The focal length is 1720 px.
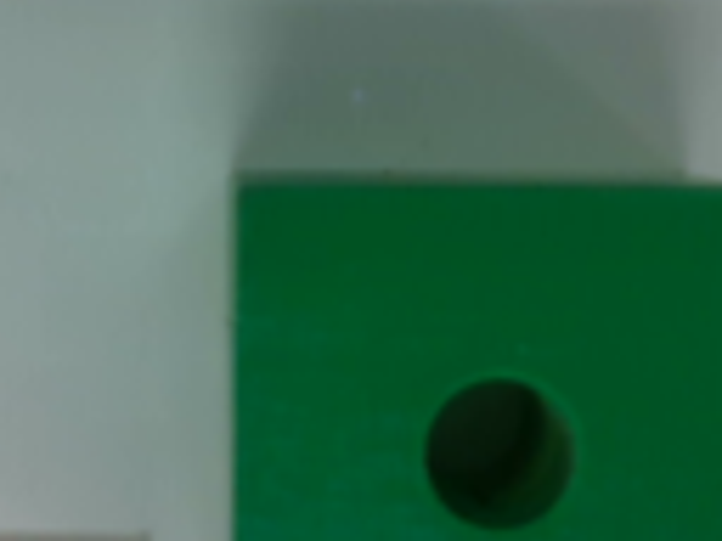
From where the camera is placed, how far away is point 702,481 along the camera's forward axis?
19.9cm

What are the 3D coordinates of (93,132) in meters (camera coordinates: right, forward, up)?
(-0.034, 0.215, 0.017)

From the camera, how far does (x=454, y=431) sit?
22.0 centimetres

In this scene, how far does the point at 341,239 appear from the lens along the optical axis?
193mm

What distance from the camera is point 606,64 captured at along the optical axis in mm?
221

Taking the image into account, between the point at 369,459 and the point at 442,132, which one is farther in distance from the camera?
the point at 442,132

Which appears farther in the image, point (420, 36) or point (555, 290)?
point (420, 36)

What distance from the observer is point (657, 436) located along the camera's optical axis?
198mm

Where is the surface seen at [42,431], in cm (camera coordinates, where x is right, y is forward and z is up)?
(-4.0, 21.9, -2.0)

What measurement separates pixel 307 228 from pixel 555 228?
27mm

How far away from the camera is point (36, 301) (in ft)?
0.712

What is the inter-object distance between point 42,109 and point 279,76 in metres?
0.030

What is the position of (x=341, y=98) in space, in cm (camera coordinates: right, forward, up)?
(-0.2, 21.8, 2.2)

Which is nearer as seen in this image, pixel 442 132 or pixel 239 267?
pixel 239 267

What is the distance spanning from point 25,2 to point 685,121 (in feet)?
0.278

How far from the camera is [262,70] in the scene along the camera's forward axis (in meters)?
0.216

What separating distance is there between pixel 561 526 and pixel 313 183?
0.047 meters

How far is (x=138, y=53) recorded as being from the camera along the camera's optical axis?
0.215 metres

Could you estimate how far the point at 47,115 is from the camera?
8.44 inches

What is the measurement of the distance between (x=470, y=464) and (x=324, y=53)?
0.179ft

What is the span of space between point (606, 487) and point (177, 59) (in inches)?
2.87
